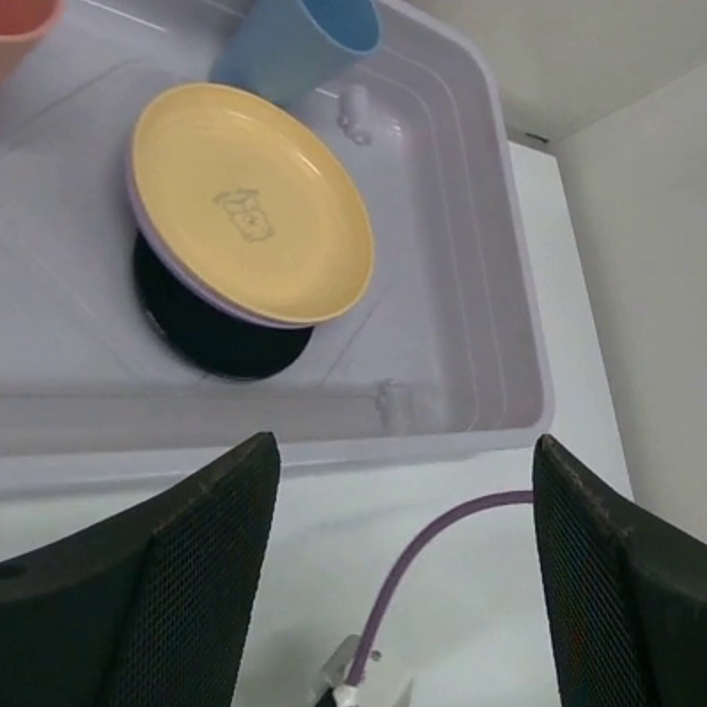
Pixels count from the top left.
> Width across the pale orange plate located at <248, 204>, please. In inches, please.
Around 7.7 in.
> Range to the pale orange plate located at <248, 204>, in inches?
Around 20.7 in.
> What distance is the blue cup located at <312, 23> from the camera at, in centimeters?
Around 47.7 cm.
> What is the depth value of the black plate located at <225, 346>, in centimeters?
Around 49.4 cm.
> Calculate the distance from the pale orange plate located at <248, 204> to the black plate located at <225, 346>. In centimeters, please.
Around 11.3 cm.
